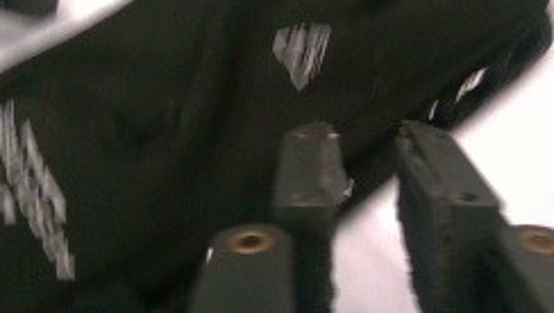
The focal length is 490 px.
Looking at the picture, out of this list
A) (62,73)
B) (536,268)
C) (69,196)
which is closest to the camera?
(536,268)

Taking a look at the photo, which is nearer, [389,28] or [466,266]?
[466,266]

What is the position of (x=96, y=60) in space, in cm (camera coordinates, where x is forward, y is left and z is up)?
(18.5, 6.6, 3.6)

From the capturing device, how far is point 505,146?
136 mm

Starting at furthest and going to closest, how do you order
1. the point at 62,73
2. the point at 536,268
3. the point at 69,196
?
the point at 62,73 → the point at 69,196 → the point at 536,268

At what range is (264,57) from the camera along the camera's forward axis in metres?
0.159

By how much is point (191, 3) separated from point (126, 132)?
5.5 cm

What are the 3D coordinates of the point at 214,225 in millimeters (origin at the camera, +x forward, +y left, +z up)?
(141, 17, -19)

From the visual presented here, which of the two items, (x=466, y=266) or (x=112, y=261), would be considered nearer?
(x=466, y=266)

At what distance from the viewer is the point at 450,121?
134mm

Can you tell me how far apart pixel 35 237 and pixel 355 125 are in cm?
9.8

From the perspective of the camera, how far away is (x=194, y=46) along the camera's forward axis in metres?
0.174

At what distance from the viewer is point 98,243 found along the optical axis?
0.466 ft

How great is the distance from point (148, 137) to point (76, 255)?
0.140 feet

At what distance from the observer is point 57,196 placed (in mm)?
156

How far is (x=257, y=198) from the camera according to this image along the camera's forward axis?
14.1 cm

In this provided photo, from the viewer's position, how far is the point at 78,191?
15.5cm

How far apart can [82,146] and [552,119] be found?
0.146 m

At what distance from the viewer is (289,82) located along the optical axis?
0.499ft

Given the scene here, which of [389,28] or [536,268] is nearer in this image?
[536,268]

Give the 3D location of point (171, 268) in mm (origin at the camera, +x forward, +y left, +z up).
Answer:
(137, 28, -30)

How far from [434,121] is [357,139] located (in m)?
0.022

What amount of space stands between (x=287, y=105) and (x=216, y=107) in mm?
23
